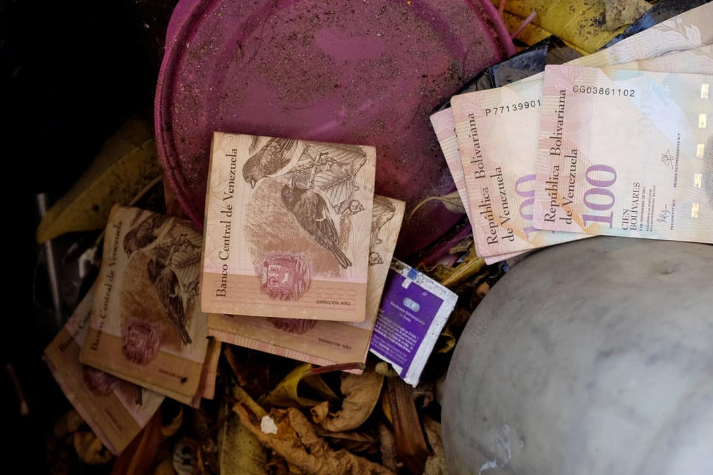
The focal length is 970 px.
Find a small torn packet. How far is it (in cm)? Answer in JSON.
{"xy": [410, 320], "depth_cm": 43.9}
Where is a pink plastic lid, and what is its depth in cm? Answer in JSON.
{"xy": [327, 60], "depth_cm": 42.0}
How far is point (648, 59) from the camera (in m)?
0.411
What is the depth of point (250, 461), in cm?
45.6
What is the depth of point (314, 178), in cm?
41.6
